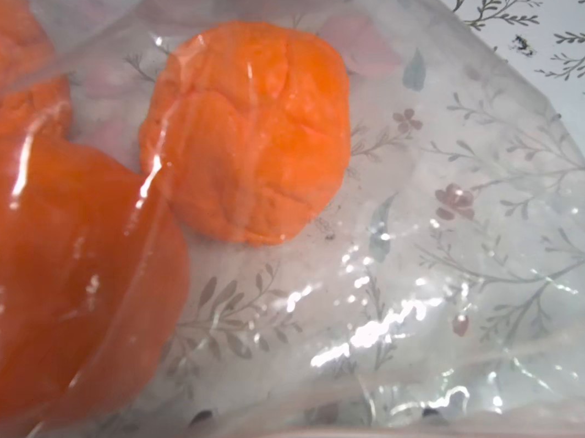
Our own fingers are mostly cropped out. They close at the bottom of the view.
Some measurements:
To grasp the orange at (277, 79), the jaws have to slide left.
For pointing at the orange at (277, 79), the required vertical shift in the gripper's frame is up.
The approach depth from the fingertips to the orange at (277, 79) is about 2.3 inches.
